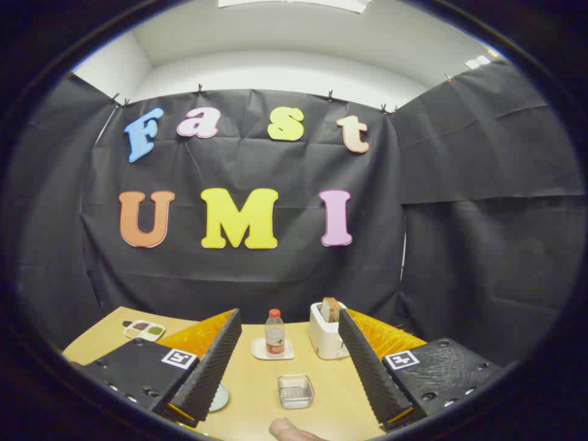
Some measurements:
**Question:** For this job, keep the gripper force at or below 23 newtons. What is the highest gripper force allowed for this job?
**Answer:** The highest gripper force allowed is 23 newtons.

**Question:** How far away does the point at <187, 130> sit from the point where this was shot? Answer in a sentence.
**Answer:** I'd say 82.6 cm.

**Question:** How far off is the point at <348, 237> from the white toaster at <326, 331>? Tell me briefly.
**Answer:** ~56.7 cm

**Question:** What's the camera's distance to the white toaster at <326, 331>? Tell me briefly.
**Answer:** Depth: 46.5 cm.

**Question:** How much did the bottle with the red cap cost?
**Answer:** The photo doesn't show a price for the bottle, so I can't tell.

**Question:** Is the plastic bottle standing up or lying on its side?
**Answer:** The bottle is standing upright.

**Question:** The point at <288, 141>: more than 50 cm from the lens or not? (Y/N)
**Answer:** Y.

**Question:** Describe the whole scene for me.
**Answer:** A light wooden table stands in front of black cloth hung with big colourful letters that spell "Fast UMI". On the table are a bottle with a red cap, a white toaster with bread in it and a small metal basket. Two dark gripper fingers reach in from the bottom, and a bit of someone's hand shows at the lower edge.

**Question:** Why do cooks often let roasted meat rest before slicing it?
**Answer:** Resting helps the meat hold on to more of its juices when it is cut.

